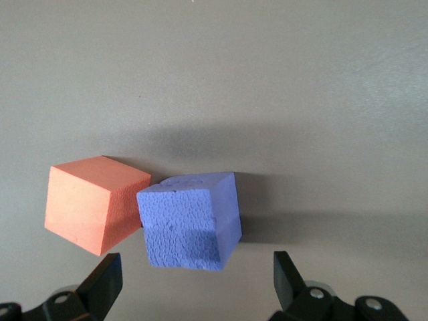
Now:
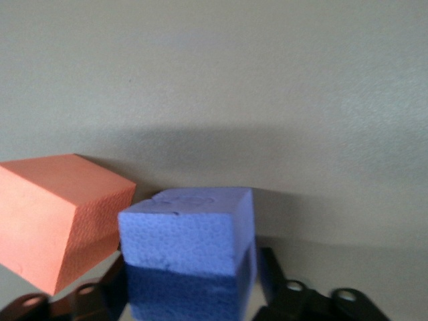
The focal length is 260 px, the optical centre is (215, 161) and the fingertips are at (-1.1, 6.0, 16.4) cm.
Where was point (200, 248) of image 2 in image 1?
[192, 213]
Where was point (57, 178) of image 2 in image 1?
[94, 173]
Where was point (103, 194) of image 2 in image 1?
[127, 183]
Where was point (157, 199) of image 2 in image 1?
[163, 183]
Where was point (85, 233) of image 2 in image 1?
[117, 211]
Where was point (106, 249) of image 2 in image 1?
[133, 225]
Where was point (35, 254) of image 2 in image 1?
[85, 228]
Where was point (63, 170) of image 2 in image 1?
[97, 168]
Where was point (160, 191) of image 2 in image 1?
[166, 178]
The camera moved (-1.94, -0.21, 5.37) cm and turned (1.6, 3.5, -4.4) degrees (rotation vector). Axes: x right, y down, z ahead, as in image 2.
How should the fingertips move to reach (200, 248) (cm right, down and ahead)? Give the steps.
Match in image 1: (192, 213)
Lens distortion: small
Without the rotation = (192, 213) rotated by (-1.6, -3.5, 4.4) degrees = (171, 218)
Parallax in y = 218 - 248 = -30 px
Pixels from centre = 218 - 161 = 57 px
Depth = (focal length * move down - pixels from centre * move ahead) / parallax = (260 * (-0.21) - 57 * 5.37) / (-30) = (-54.6 - 306.09) / (-30) = -360.69 / (-30) = 12.0 cm
Right of the camera = (x - centre x) * depth / focal length = (200 - 215) * 12.0 / 260 = -0.7 cm
Down from the camera = (y - centre y) * depth / focal length = (248 - 161) * 12.0 / 260 = 4.0 cm
From the fingertips = (right, down, depth) - fingertips = (-0.7, 4.0, 12.0) - (-1.1, 6.0, 16.4) = (0.4, -2.0, -4.4) cm
Is that point where the fingertips would close? no
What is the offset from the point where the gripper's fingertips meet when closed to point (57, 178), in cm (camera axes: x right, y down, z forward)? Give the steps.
Match in image 1: (94, 173)
Lens distortion: small
Without the rotation = (94, 173) rotated by (-1.6, -3.5, 4.4) degrees = (73, 171)
Parallax in x = 73 - 57 = 16 px
Pixels from centre = 73 - 215 = -142 px
Depth = (focal length * move right - pixels from centre * move ahead) / parallax = (260 * (-1.94) - (-142) * 5.37) / 16 = (-504.4 - (-762.54)) / 16 = 258.14 / 16 = 16.1 cm
Right of the camera ≈ -9.9 cm
Down from the camera ≈ 1.1 cm
From the fingertips = (right, down, depth) - fingertips = (-9.9, 1.1, 16.1) - (-1.1, 6.0, 16.4) = (-8.8, -4.9, -0.3) cm
Is that point where the fingertips would close? no
